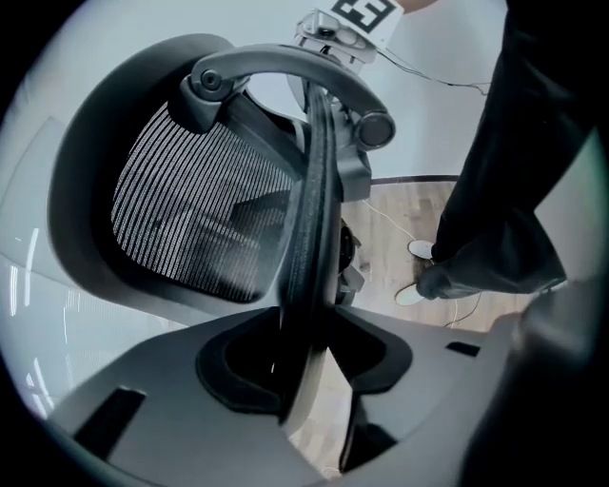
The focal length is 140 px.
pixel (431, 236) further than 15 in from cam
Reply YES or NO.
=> YES
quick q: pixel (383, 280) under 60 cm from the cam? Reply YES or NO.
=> NO
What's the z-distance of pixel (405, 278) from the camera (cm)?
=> Approx. 84.4 cm
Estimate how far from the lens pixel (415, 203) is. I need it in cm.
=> Approx. 95.0 cm
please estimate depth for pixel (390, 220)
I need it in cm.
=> Approx. 100.9 cm
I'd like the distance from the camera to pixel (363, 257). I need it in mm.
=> Approx. 1025 mm
